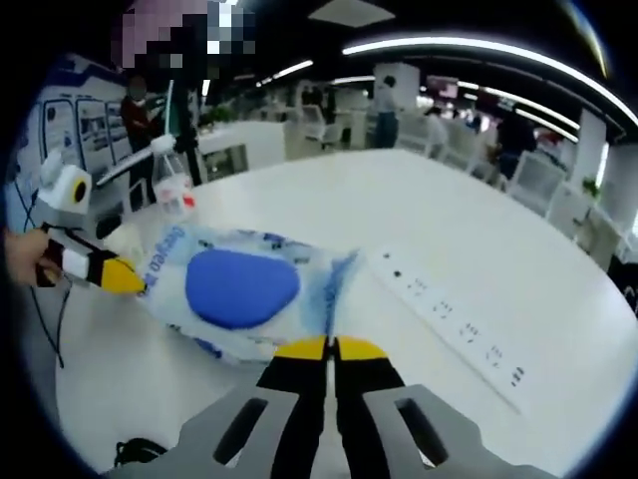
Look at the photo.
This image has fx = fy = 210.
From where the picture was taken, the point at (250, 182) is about 49.3 centimeters away.
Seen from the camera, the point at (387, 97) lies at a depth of 255.4 centimeters.
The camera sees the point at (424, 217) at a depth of 35.6 centimeters.
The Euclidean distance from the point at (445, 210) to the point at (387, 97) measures 312.0 centimeters.
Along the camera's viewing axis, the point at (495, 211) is 39.8 centimeters out.
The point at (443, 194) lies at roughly 44.7 centimeters from the camera.
